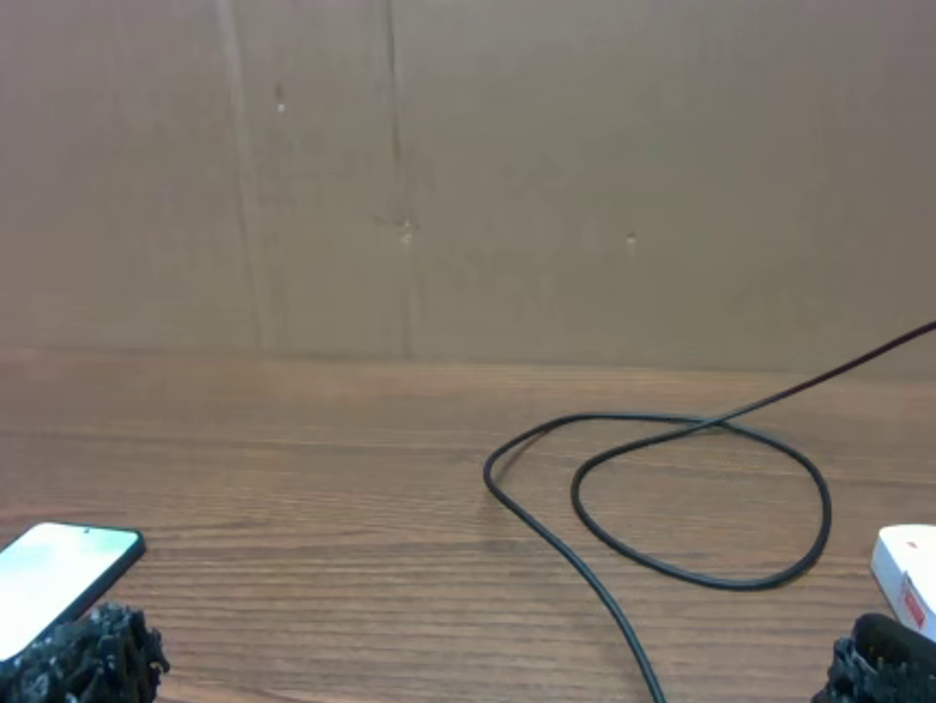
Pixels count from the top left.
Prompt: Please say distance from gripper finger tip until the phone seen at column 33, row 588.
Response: 14.7 inches

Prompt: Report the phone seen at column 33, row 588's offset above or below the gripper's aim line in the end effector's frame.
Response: 7.0 inches down

